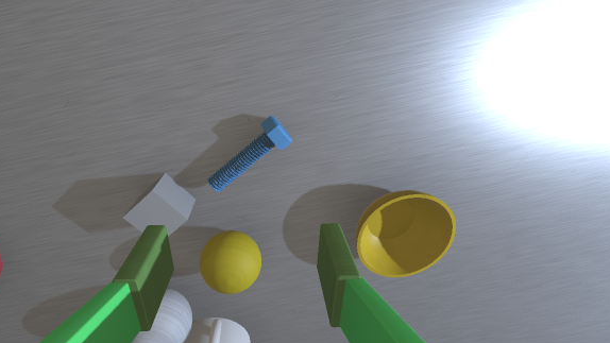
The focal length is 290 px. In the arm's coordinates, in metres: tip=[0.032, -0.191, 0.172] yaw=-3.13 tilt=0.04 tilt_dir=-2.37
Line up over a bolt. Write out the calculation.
Bolt: at (252, 153)
Spot straight below the gripper: (249, 163)
Offset right in the picture: about 0.003 m
Offset up in the picture: about 0.009 m
Picture right, in the arm's axes = (cos(yaw), sin(yaw)) = (cos(-3.13), sin(-3.13)) = (-1.000, -0.012)
Picture up, in the arm's axes = (-sin(yaw), cos(yaw)) = (0.012, -1.000)
Move = offset right * picture right + offset up * picture up = 0.003 * (-1.000, -0.012) + 0.009 * (0.012, -1.000) = (-0.003, -0.009) m
Goal = tip + move = (0.032, -0.191) + (-0.003, -0.009) = (0.029, -0.200) m
Distance to move = sqrt((-0.003)^2 + (-0.009)^2) = 0.009 m
Lined up already (within 0.02 m)? 0.009 < 0.02, so yes
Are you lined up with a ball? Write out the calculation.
Ball: at (230, 262)
Spot straight below the gripper: (249, 163)
Offset right in the picture: about -0.018 m
Offset up in the picture: about -0.076 m
Picture right, in the arm's axes = (cos(yaw), sin(yaw)) = (cos(-3.13), sin(-3.13)) = (-1.000, -0.012)
Picture up, in the arm's axes = (-sin(yaw), cos(yaw)) = (0.012, -1.000)
Move = offset right * picture right + offset up * picture up = -0.018 * (-1.000, -0.012) + (-0.076) * (0.012, -1.000) = (0.017, 0.076) m
Goal = tip + move = (0.032, -0.191) + (0.017, 0.076) = (0.049, -0.115) m
Distance to move = sqrt(0.017^2 + 0.076^2) = 0.078 m
Lined up (within 0.02 m)? 0.078 >= 0.02, so no
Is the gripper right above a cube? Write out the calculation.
Cube: at (162, 206)
Spot straight below the gripper: (249, 163)
Offset right in the picture: about -0.070 m
Offset up in the picture: about -0.029 m
Picture right, in the arm's axes = (cos(yaw), sin(yaw)) = (cos(-3.13), sin(-3.13)) = (-1.000, -0.012)
Picture up, in the arm's axes = (-sin(yaw), cos(yaw)) = (0.012, -1.000)
Move = offset right * picture right + offset up * picture up = -0.070 * (-1.000, -0.012) + (-0.029) * (0.012, -1.000) = (0.070, 0.030) m
Goal = tip + move = (0.032, -0.191) + (0.070, 0.030) = (0.102, -0.161) m
Distance to move = sqrt(0.070^2 + 0.030^2) = 0.076 m
Lined up (within 0.02 m)? 0.076 >= 0.02, so no
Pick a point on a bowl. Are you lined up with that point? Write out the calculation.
Bowl: at (404, 233)
Spot straight below the gripper: (249, 163)
Offset right in the picture: about 0.155 m
Offset up in the picture: about -0.084 m
Picture right, in the arm's axes = (cos(yaw), sin(yaw)) = (cos(-3.13), sin(-3.13)) = (-1.000, -0.012)
Picture up, in the arm's axes = (-sin(yaw), cos(yaw)) = (0.012, -1.000)
Move = offset right * picture right + offset up * picture up = 0.155 * (-1.000, -0.012) + (-0.084) * (0.012, -1.000) = (-0.156, 0.082) m
Goal = tip + move = (0.032, -0.191) + (-0.156, 0.082) = (-0.124, -0.109) m
Distance to move = sqrt((-0.156)^2 + 0.082^2) = 0.176 m
Lined up (within 0.02 m)? 0.176 >= 0.02, so no
